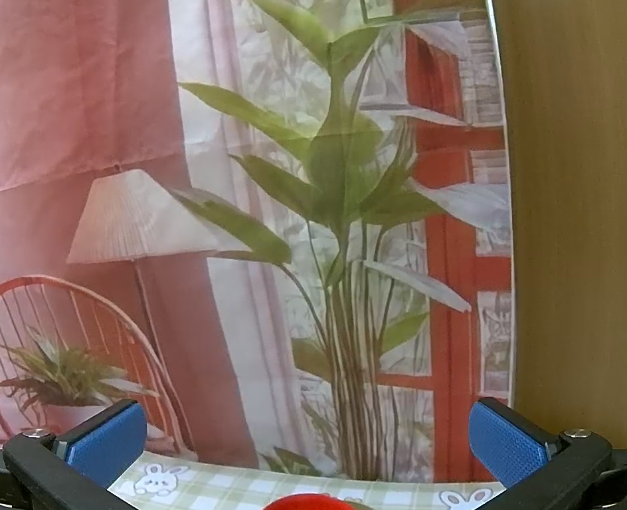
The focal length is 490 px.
Query: Where in the image can you see the green checked tablecloth? It may not be in the frame, in which case answer 'can't see it'.
Result: (212, 493)
Query: How far away does pixel (167, 256) sit from the point where this was shot? Answer in m. Leave out the unit.
Result: 0.670
Query: Check whether the camera can see a wooden panel. Return a boolean.
Result: True
